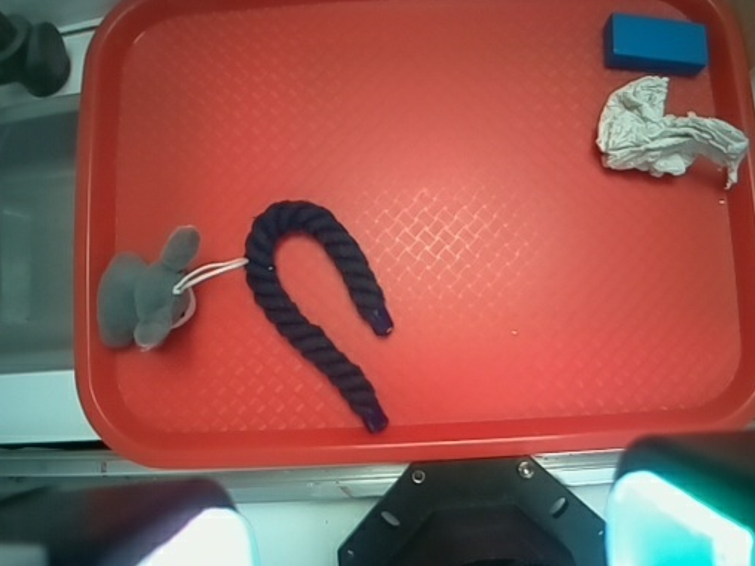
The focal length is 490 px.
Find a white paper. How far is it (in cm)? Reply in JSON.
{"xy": [663, 134], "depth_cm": 27.6}
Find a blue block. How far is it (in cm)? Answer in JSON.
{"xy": [657, 42], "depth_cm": 29.4}
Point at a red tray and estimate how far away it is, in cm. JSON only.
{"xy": [430, 63], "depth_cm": 30.2}
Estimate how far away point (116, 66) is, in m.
0.297
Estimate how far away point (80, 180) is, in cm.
28.4
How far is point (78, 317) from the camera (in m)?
0.276
